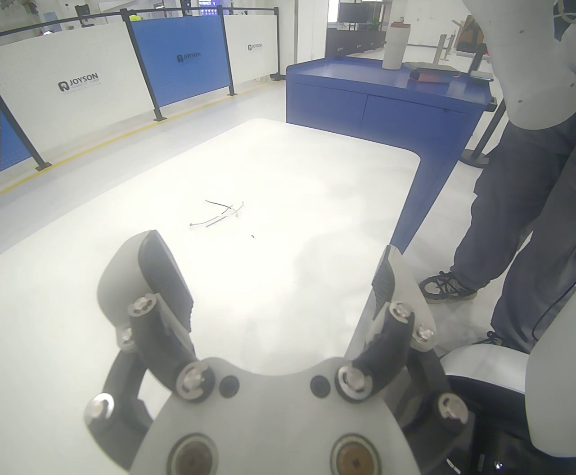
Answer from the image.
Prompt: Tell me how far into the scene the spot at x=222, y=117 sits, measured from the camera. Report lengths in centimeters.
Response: 287.3 cm.

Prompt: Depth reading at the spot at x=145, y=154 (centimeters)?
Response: 215.2 cm.

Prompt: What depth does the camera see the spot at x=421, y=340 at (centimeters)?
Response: 7.7 cm.

